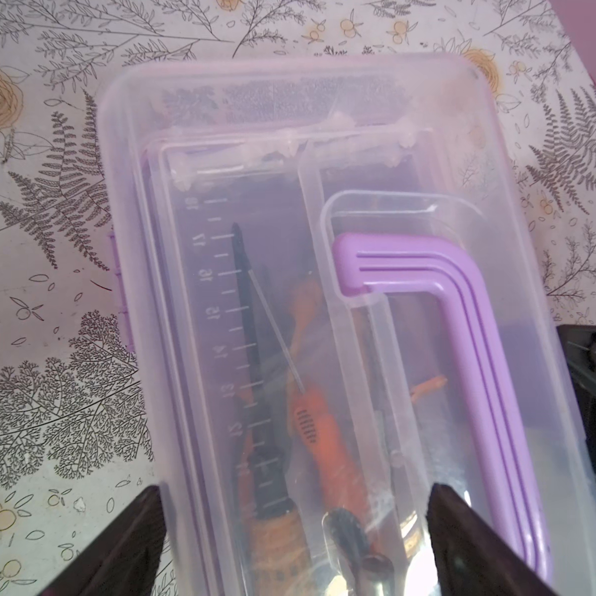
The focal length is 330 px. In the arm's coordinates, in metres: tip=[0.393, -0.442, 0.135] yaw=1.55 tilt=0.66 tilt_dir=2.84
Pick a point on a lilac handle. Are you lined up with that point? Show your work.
Lilac handle: pixel (455, 319)
Spot straight below the gripper: (254, 430)
Error right in the image ≈ 0.055 m
Error up in the image ≈ 0.050 m
Image right, in the arm's axes = (cos(yaw), sin(yaw)) = (cos(1.55), sin(1.55)) = (0.021, 1.000)
Image up, in the arm's axes = (-sin(yaw), cos(yaw)) = (-1.000, 0.021)
Move = error right · image right + error up · image up = 0.055 · (0.021, 1.000) + 0.050 · (-1.000, 0.021) = (-0.049, 0.056) m
Target = tip + move = (0.393, -0.442) + (-0.049, 0.056) = (0.344, -0.386) m
Length of the move = √((-0.049)² + 0.056²) = 0.074 m
Lined up (within 0.02 m)? 0.074 ≥ 0.02, so no
